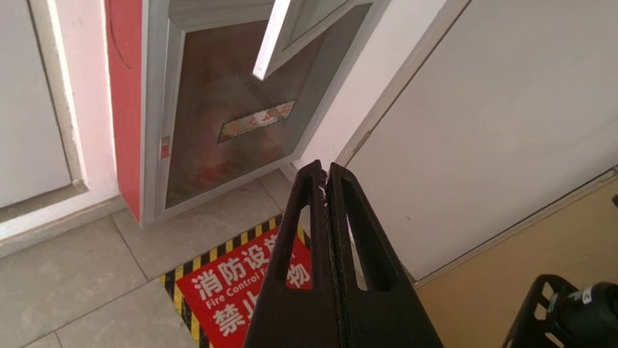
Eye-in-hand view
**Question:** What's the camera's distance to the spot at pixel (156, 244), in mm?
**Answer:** 1321 millimeters from the camera.

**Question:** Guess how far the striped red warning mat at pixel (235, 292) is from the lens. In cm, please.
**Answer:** The striped red warning mat at pixel (235, 292) sits about 133.5 centimeters away.

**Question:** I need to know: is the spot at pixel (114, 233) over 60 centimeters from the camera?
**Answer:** Yes

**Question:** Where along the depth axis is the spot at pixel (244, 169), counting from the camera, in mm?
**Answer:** 1349 millimeters from the camera.

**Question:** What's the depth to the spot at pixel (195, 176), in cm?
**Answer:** It's 115.5 centimeters away.

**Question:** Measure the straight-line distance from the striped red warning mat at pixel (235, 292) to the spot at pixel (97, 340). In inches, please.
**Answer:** Best guess: 18.0 inches.

